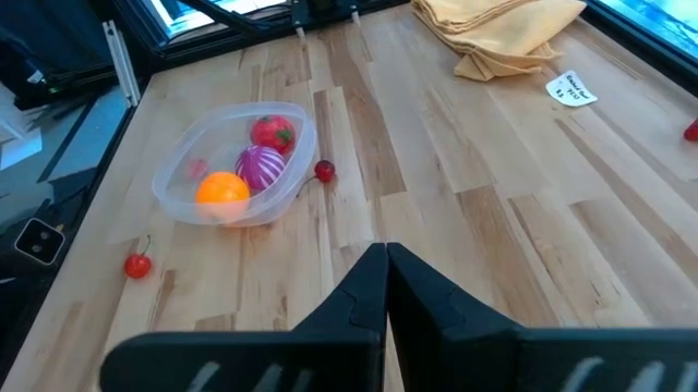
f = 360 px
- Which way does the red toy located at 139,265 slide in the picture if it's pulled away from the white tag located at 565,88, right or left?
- left
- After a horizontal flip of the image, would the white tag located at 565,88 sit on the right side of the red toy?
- no
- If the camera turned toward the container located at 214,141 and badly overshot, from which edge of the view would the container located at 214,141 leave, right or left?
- right
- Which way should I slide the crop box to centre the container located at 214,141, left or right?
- left
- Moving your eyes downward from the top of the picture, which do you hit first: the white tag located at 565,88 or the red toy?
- the white tag
